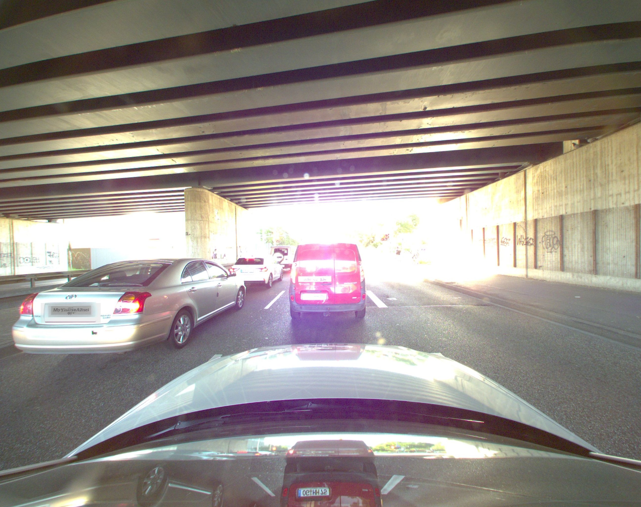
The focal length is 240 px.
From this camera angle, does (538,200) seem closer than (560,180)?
No

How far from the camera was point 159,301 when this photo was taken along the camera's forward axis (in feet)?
11.3

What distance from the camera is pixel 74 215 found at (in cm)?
2184

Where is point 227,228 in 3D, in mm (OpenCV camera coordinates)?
(-6242, -1494, 15362)

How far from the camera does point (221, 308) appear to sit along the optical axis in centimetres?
535

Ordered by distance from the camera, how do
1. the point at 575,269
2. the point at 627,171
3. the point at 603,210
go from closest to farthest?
the point at 627,171 → the point at 603,210 → the point at 575,269

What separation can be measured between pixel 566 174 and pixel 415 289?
6535mm

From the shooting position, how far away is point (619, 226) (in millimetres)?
6927

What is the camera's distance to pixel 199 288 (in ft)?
14.6

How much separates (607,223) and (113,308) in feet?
39.7

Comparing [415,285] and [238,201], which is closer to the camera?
[415,285]

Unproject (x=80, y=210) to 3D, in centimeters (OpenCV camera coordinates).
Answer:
(-1937, -327, 1903)

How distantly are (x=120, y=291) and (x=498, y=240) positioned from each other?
1427 centimetres

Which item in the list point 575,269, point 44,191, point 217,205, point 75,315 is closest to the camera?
point 75,315

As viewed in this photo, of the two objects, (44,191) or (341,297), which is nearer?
(341,297)

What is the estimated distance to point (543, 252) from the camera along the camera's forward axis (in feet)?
31.0

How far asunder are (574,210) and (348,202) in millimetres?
12903

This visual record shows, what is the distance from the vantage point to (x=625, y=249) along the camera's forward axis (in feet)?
22.4

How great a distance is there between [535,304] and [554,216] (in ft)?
17.2

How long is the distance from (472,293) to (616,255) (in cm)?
398

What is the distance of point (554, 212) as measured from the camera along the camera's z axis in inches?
352

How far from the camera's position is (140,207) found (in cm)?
1846

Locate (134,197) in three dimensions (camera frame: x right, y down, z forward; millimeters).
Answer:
(-12291, -3483, 15516)
